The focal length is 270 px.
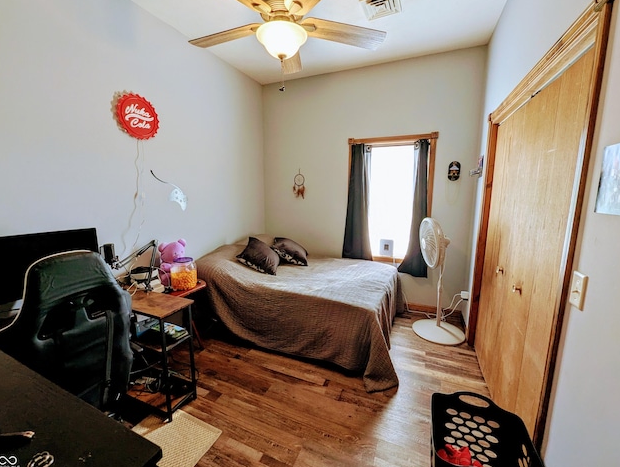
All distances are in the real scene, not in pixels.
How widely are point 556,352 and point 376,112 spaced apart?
2.86m

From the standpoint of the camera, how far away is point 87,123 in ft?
5.95

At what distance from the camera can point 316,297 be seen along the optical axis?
2198 millimetres

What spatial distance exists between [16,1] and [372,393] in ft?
10.5

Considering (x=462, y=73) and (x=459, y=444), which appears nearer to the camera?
(x=459, y=444)

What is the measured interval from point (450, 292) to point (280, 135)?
2922 mm

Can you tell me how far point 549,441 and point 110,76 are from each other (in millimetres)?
3138

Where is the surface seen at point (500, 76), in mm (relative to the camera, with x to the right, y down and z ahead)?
(1486, -1223, 2105)

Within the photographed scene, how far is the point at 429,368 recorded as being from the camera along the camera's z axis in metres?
2.18

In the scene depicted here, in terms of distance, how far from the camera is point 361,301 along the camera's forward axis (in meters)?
2.13

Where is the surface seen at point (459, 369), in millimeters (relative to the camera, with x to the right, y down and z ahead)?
(1204, 1097, 2166)

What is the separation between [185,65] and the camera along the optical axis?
250 centimetres

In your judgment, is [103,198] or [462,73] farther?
[462,73]

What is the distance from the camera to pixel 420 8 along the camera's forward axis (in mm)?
2120

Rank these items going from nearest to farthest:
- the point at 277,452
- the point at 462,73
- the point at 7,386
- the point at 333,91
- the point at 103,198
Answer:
the point at 7,386
the point at 277,452
the point at 103,198
the point at 462,73
the point at 333,91

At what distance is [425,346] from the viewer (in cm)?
249

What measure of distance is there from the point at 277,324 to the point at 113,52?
2414 mm

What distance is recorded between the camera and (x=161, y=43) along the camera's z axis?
7.46ft

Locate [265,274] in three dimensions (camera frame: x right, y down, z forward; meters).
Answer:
(-0.45, 0.42, 2.72)

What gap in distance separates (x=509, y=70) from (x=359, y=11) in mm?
1211

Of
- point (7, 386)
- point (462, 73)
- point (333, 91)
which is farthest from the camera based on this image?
point (333, 91)

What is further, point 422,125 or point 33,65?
point 422,125

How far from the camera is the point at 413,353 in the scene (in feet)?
7.83
